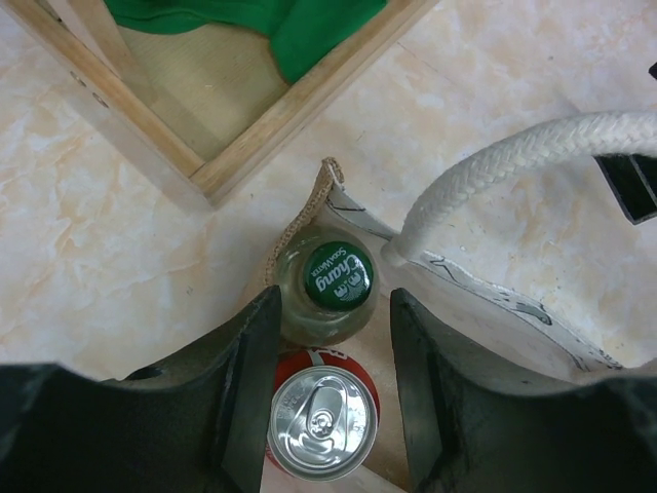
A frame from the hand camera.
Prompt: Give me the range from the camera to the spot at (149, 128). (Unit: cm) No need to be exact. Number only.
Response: 26

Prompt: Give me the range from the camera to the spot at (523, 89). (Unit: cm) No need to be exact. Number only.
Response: 37

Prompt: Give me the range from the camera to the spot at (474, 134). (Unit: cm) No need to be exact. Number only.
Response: 36

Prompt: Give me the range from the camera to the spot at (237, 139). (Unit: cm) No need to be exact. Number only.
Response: 27

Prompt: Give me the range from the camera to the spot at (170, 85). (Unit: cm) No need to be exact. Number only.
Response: 32

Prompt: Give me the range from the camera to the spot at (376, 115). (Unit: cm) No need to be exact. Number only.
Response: 34

